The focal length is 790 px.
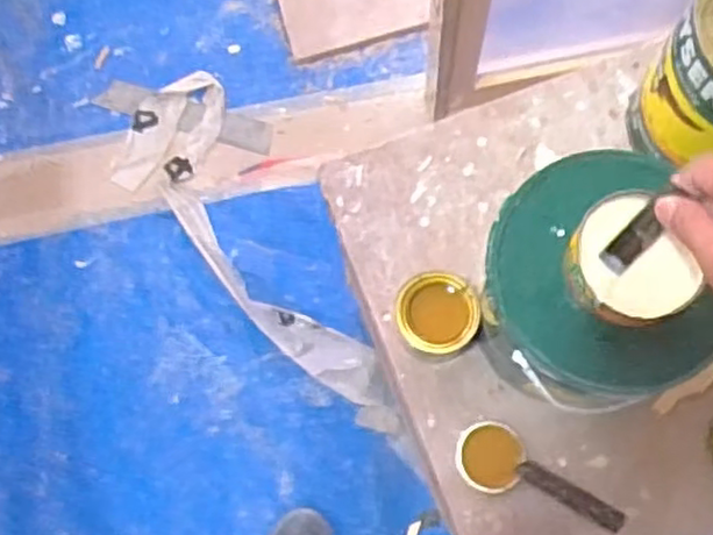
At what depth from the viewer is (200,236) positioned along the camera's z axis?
4.414 ft

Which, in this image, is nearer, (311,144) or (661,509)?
(661,509)

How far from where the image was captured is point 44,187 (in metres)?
1.365

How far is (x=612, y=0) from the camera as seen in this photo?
44.59 inches

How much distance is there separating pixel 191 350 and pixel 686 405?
0.841 metres

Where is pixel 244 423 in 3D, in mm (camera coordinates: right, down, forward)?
(-181, 252, 1304)

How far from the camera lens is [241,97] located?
1416 millimetres

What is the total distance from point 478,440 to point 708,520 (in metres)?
0.210

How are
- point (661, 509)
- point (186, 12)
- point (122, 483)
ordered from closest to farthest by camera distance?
1. point (661, 509)
2. point (122, 483)
3. point (186, 12)

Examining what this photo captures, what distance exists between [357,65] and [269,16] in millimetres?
197

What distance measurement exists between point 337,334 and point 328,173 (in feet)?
1.805

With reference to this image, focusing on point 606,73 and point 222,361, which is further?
point 222,361

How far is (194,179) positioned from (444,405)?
79.1 centimetres

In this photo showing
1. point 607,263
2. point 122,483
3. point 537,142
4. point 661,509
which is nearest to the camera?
point 607,263

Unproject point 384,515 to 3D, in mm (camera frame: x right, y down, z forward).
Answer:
(44, 381, 1247)

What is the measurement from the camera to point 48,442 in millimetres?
1313

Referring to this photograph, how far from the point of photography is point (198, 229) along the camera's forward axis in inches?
53.00

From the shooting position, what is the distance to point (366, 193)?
30.75 inches

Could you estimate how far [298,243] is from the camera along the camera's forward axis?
1354 mm

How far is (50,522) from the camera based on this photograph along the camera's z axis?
1.262 m

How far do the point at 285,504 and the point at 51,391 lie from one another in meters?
0.432

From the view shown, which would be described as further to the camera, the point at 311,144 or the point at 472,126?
the point at 311,144

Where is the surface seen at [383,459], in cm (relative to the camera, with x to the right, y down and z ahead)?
(4.2, 29.9, 125.8)
